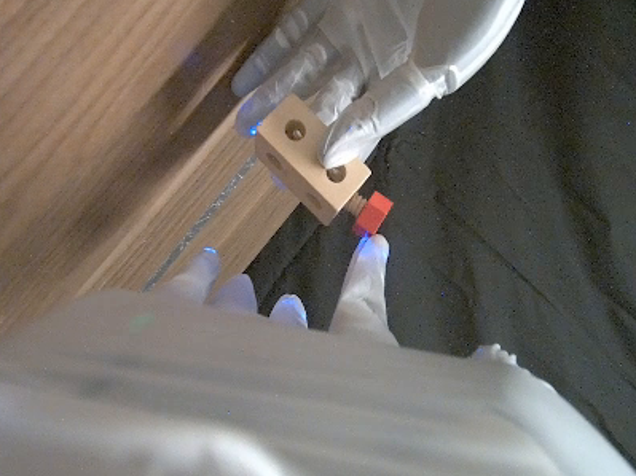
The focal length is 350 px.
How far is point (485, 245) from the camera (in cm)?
63.0
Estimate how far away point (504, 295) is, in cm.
61.7
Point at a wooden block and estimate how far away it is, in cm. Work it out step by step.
Pixel: (292, 129)
Edge pixels: (267, 116), (348, 199)
Size in pixels = √((348 − 267)² + (199 − 116)²) = 116 px
Actual size ≈ 6.3 cm
Distance from the camera = focal length × actual size / size in pixels = 350 × 6.3 / 116 = 19.0 cm
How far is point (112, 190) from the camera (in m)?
0.235
